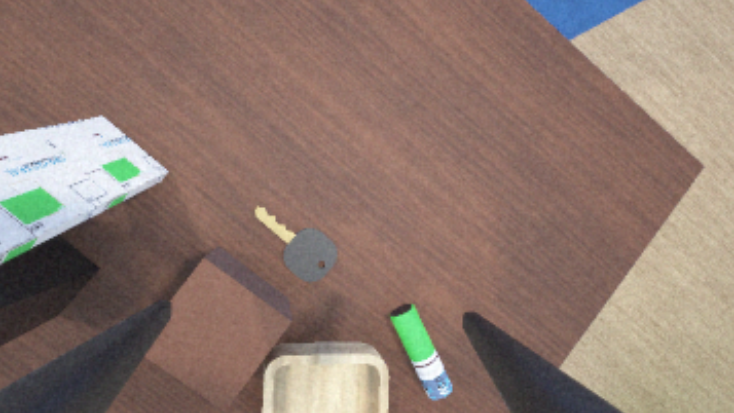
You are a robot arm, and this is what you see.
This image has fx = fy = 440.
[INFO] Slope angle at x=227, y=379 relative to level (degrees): 0
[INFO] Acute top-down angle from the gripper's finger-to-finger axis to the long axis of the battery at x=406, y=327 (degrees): 62
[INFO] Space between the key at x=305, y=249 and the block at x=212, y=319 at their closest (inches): 0.5
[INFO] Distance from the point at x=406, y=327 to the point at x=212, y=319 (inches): 4.0
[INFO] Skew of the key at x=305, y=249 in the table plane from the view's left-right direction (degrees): 41
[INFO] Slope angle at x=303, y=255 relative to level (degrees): 0
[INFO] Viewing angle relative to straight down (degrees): 12
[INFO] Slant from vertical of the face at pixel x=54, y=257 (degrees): 0
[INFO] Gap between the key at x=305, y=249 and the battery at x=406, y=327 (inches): 1.6
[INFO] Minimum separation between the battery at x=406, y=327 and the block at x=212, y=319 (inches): 2.2
